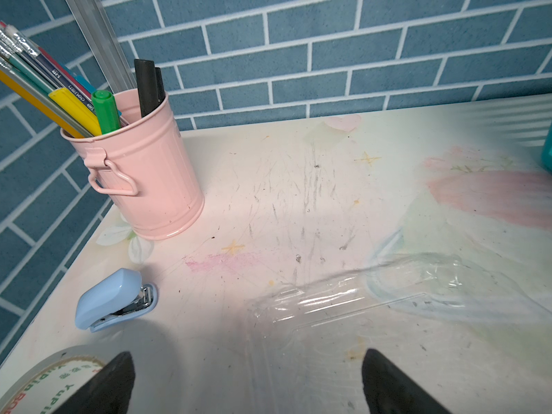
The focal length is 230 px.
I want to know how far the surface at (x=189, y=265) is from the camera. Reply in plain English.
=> The camera sees the surface at (x=189, y=265) at a depth of 216 millimeters.
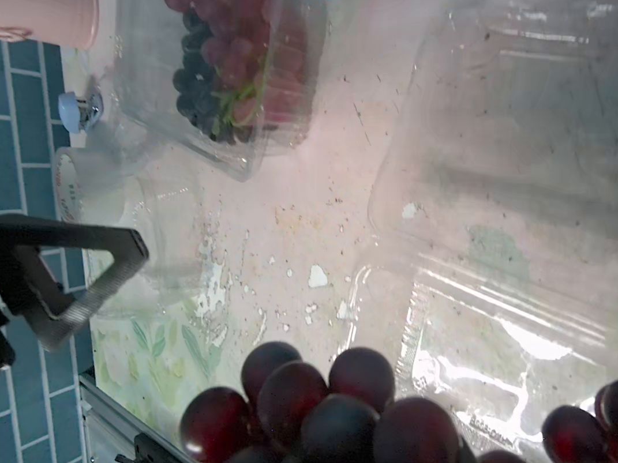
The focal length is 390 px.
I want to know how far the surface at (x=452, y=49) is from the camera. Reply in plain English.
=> The camera sees the surface at (x=452, y=49) at a depth of 218 millimeters.
